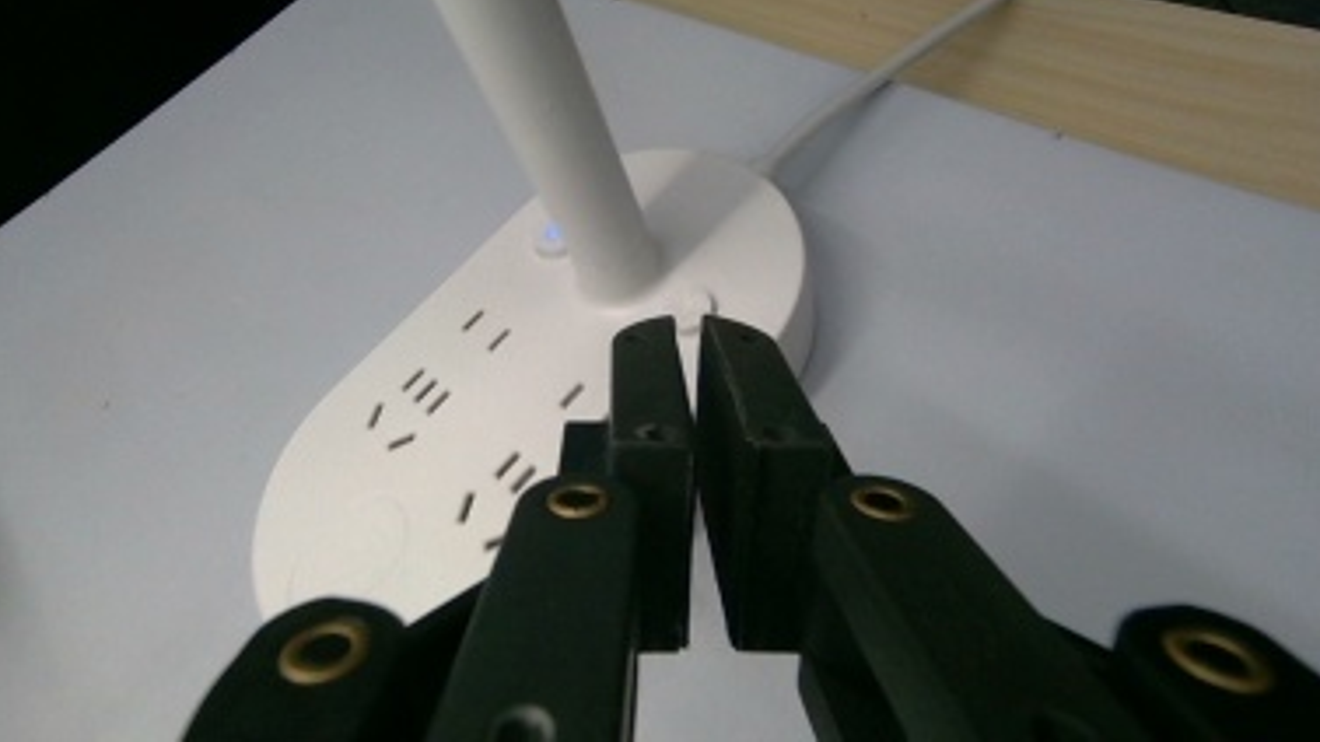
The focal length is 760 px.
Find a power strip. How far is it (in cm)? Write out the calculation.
Position in the image: (414, 453)
Edge pixels: (254, 557), (785, 205)
Span in pixels = sqrt((785 - 254)^2 + (557 - 205)^2) = 637 px
Real span: about 17.2 cm
Depth = focal length * real span / span in pixels = 760 * 17.2 / 637 = 20.5 cm
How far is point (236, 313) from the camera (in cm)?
30.6
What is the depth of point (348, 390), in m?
0.22
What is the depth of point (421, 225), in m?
0.30
